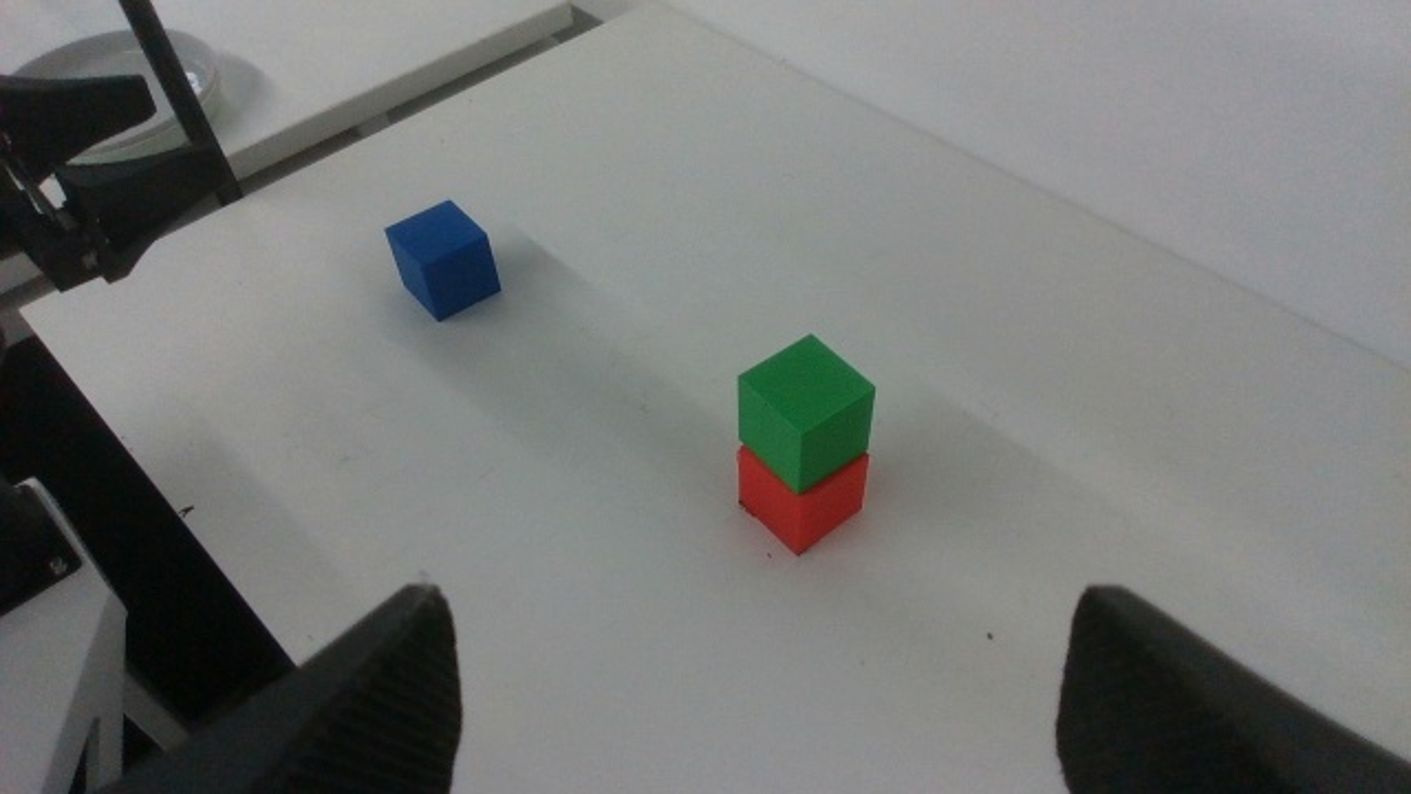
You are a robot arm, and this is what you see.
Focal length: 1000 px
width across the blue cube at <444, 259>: 66 mm
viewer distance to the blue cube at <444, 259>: 650 mm
